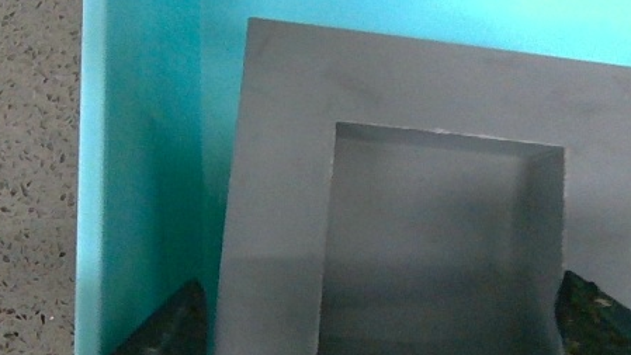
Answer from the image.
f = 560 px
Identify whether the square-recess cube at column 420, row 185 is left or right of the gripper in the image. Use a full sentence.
To bring the tool in line with the square-recess cube at column 420, row 185, nudge it right.
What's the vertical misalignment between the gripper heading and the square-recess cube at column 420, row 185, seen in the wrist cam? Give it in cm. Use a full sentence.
The tool-frame vertical offset from the gripper line to the square-recess cube at column 420, row 185 comes out to 0.8 centimeters up.
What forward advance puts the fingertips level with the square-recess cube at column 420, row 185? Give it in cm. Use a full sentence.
The approach-axis offset between the TCP and the square-recess cube at column 420, row 185 is 2.6 centimeters.
